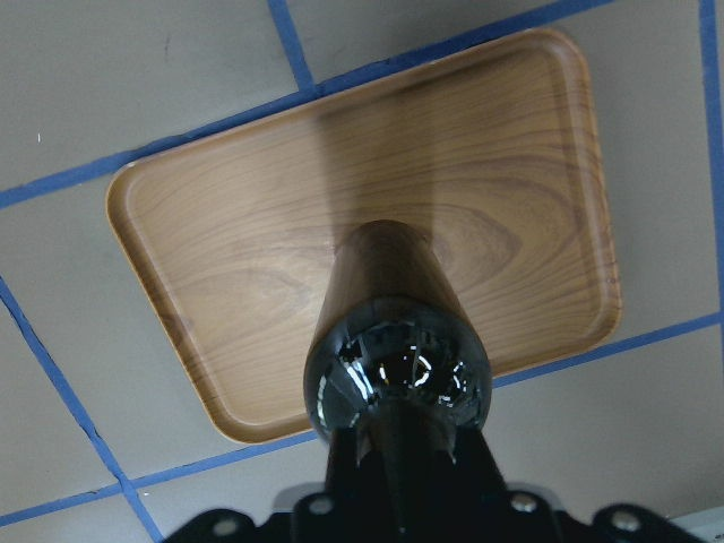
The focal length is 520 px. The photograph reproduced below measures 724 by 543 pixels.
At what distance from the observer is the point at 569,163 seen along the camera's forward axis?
33.9cm

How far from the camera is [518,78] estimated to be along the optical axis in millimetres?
319

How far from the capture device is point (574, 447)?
426mm

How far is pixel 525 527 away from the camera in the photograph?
0.357 feet

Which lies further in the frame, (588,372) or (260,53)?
(588,372)

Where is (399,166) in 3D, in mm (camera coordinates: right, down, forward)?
(22, -68, 336)

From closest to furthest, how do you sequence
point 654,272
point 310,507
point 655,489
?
point 310,507
point 654,272
point 655,489

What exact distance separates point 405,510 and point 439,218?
0.832ft

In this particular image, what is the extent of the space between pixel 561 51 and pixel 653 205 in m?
0.123

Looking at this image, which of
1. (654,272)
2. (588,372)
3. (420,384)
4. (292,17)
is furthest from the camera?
(588,372)

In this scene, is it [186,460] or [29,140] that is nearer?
[29,140]

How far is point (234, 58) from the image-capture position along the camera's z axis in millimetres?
311

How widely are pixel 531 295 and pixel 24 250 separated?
34.6cm

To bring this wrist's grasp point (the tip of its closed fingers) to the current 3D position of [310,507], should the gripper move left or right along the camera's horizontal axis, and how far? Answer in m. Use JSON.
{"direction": "left", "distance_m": 0.024}

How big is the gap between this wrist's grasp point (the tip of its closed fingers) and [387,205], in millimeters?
211

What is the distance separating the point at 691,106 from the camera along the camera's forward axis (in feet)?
1.085

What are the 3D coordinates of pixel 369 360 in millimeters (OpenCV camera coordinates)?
(2, 32, 196)

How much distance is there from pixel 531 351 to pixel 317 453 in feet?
0.605

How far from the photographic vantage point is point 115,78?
0.312 m

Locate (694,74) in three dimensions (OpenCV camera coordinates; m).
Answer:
(0.204, -0.124, 0.324)

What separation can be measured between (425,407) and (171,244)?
0.773 ft

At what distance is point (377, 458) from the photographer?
0.459ft

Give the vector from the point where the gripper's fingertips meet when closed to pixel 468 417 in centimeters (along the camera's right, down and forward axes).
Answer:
(2.7, -0.3, 3.9)

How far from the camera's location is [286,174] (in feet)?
1.102

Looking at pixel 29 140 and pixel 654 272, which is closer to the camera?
pixel 29 140

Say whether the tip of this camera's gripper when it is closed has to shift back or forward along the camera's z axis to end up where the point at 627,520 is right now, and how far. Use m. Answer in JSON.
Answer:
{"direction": "back", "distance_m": 0.054}
